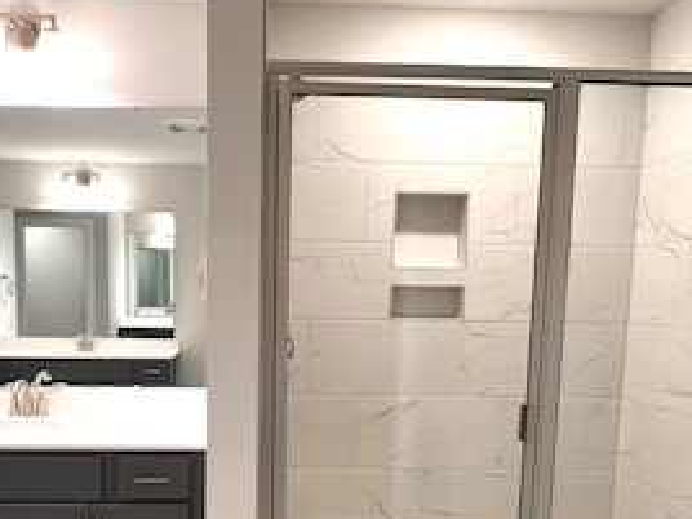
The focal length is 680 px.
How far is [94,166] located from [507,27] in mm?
1704

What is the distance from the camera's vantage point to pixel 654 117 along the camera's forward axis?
9.39 feet

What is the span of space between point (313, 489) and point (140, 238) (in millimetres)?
1247

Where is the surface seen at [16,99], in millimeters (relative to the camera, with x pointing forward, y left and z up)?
(2636, 1265, 588)

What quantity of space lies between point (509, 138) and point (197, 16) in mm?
1270

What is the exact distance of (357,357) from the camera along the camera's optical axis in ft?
9.28

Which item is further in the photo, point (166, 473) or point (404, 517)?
point (404, 517)

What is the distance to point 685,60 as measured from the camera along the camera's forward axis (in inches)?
109

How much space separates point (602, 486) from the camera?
2.81 m

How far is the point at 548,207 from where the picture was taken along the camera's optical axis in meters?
2.00

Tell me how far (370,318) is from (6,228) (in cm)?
150

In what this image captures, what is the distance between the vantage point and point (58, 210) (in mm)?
2685

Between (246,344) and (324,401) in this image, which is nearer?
(246,344)

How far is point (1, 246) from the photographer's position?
103 inches

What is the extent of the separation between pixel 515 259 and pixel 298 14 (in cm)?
128

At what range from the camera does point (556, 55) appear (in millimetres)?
2977

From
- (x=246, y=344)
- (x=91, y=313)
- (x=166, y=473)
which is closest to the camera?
(x=246, y=344)

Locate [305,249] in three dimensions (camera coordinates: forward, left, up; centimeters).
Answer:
(281, 18, 2)

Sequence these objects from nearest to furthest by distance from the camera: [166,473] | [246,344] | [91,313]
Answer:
1. [246,344]
2. [166,473]
3. [91,313]

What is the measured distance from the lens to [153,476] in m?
2.08

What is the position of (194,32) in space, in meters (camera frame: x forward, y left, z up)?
(2.74, 0.59, 0.83)

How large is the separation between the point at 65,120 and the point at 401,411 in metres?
1.77

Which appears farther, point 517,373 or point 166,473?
point 517,373
